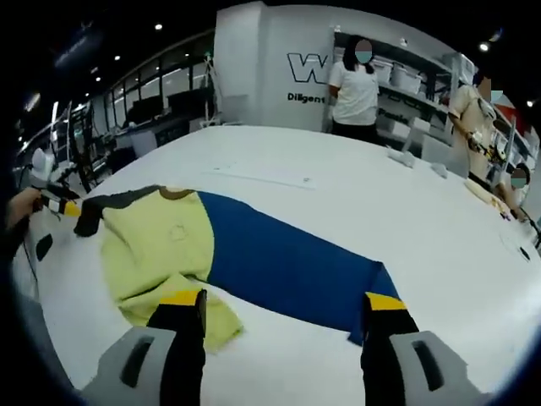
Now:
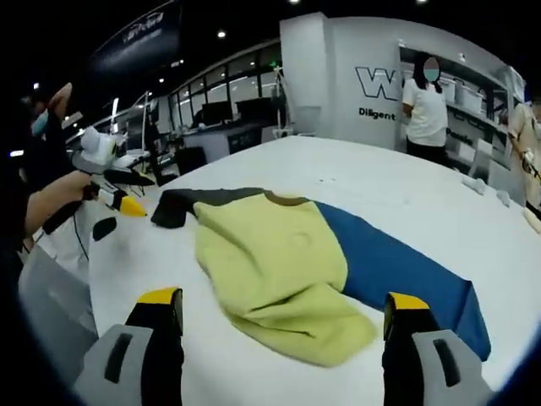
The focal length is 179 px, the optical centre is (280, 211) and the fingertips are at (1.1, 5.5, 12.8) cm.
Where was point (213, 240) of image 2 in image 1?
[112, 242]
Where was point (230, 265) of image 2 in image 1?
[119, 262]
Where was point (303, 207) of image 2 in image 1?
[188, 199]
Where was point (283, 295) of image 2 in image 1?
[145, 285]
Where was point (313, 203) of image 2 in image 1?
[196, 193]
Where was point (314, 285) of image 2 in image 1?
[170, 275]
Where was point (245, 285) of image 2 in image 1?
[125, 279]
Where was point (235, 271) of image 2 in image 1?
[121, 268]
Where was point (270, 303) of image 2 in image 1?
[136, 293]
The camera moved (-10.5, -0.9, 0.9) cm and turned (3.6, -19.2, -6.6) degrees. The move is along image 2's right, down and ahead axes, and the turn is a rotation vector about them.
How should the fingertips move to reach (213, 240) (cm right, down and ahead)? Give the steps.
Same point in image 1: (112, 242)
Lens distortion: too large to triangulate
Depth ≈ 27.7 cm
Right of the camera ≈ -11.1 cm
Down from the camera ≈ 4.7 cm
Offset = (right, down, depth) - fingertips = (-11.1, 4.7, 27.7) - (1.1, 5.5, 12.8) = (-12.2, -0.8, 14.9) cm
Would closing now pinch that exact spot? no
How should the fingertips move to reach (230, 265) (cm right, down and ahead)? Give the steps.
Same point in image 1: (119, 262)
Lens distortion: too large to triangulate
Depth ≈ 23.1 cm
Right of the camera ≈ -6.9 cm
Down from the camera ≈ 7.3 cm
Offset = (right, down, depth) - fingertips = (-6.9, 7.3, 23.1) - (1.1, 5.5, 12.8) = (-8.0, 1.8, 10.3) cm
Would closing now pinch that exact spot? no
